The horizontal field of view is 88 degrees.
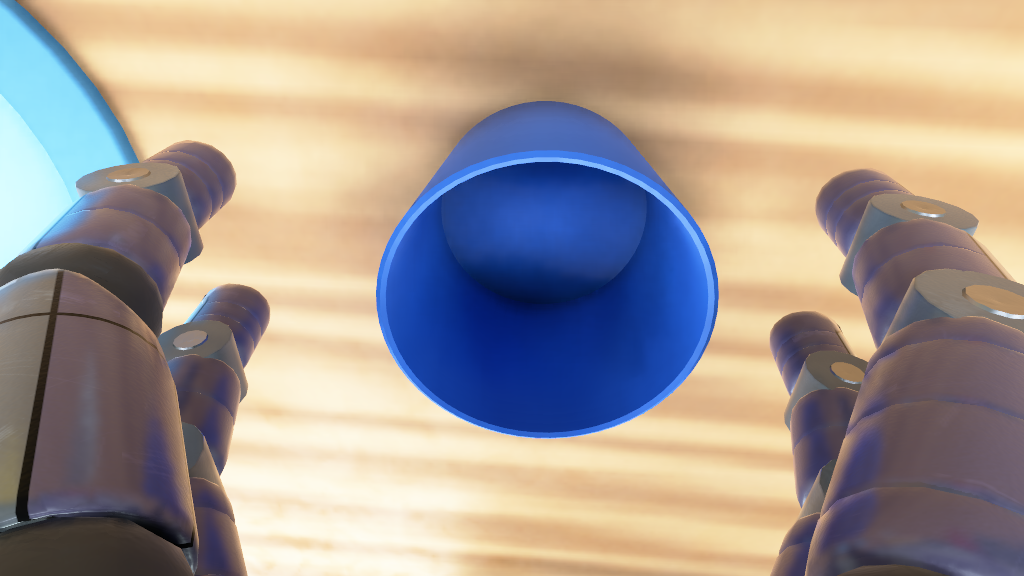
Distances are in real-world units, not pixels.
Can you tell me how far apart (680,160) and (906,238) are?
9.9 centimetres

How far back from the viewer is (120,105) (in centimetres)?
18.9

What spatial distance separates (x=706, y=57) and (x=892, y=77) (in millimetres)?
62

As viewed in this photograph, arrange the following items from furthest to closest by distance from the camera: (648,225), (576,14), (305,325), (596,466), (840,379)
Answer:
(596,466)
(305,325)
(648,225)
(576,14)
(840,379)

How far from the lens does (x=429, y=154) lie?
7.61 inches

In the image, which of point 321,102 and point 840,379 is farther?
point 321,102

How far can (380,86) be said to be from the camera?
0.597 ft

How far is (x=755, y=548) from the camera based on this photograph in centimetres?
30.2

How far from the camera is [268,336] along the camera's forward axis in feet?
0.786

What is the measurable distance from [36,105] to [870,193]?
0.250m

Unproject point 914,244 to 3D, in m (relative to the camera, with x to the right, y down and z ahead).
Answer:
(0.074, -0.008, 0.096)

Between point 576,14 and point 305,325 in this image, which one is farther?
point 305,325

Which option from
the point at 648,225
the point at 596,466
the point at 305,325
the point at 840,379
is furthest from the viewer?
the point at 596,466

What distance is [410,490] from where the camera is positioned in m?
0.289

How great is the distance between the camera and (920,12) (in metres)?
0.163

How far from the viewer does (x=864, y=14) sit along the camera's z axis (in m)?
0.164

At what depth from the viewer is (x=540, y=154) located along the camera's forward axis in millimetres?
115

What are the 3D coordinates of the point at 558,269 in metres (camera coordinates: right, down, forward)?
(0.018, -0.007, 0.205)

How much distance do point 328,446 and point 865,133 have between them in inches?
10.74

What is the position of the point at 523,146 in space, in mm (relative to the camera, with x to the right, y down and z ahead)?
(3, -32, 120)

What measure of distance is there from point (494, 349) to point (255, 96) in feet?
0.401

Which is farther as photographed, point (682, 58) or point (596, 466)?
point (596, 466)
